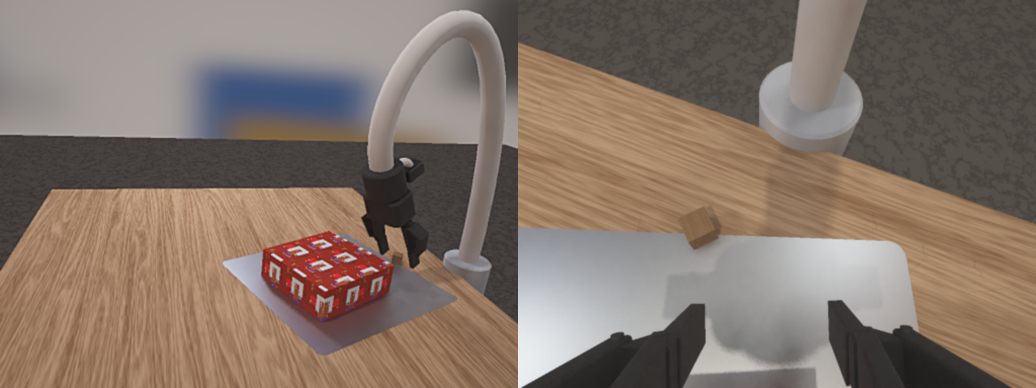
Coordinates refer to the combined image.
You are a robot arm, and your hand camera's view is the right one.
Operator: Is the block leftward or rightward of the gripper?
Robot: left
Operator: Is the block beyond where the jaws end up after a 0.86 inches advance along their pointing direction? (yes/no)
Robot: Yes.
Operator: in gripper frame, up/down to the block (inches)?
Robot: up 1.7
